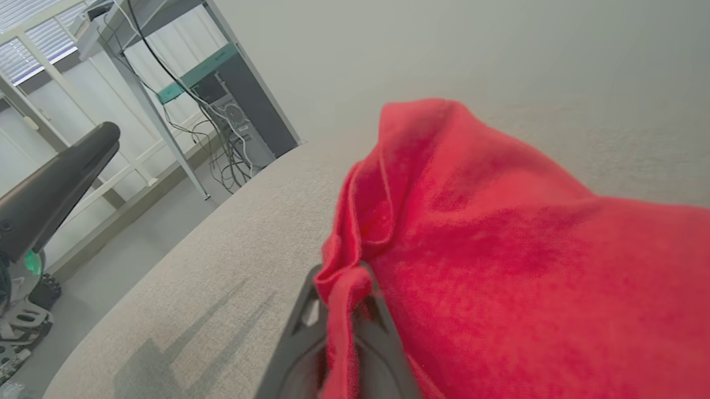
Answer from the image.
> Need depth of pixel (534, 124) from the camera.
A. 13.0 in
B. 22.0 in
A
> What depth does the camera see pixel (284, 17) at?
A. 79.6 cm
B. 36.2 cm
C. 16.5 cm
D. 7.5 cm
A
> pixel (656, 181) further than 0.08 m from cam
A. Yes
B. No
A
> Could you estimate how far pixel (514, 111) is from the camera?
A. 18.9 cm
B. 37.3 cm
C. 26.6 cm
B
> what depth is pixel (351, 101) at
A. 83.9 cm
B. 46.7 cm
A
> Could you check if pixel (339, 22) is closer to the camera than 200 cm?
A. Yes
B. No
A
